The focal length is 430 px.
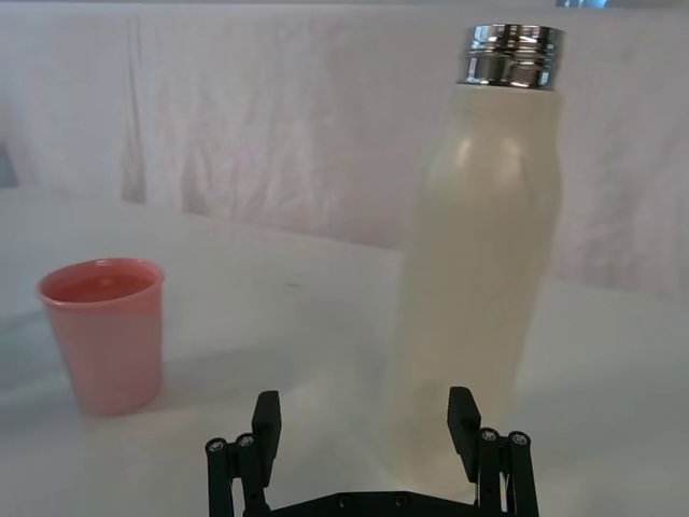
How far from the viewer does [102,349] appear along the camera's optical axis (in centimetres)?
24.0

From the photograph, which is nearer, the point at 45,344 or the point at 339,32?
the point at 45,344

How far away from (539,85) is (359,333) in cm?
26.1

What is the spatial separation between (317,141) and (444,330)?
0.495 meters

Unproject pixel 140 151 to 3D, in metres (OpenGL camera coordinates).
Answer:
(-0.365, 0.200, -0.741)

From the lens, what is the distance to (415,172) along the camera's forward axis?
1.943 ft

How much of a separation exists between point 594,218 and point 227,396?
0.492 m

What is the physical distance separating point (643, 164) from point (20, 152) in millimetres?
1070

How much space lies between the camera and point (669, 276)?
0.532m

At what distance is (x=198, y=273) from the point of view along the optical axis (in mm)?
476

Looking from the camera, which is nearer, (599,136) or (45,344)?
(45,344)

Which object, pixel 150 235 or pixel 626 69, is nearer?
pixel 626 69

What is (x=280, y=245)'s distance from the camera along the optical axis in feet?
1.899

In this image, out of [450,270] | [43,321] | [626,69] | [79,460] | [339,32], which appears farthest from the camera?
[339,32]

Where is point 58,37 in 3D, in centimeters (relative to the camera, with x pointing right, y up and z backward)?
(-49.7, 39.2, -72.2)

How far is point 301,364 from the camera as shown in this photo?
329mm

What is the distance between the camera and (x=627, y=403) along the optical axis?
30.7 centimetres

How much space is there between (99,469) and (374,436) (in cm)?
15.5

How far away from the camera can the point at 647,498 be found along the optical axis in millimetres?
232

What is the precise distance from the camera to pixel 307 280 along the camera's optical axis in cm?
47.5

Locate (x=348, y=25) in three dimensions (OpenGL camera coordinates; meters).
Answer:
(0.000, 0.319, -0.561)

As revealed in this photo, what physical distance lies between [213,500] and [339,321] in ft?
0.879

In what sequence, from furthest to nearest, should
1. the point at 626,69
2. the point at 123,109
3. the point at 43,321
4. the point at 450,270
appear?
the point at 123,109 → the point at 626,69 → the point at 43,321 → the point at 450,270
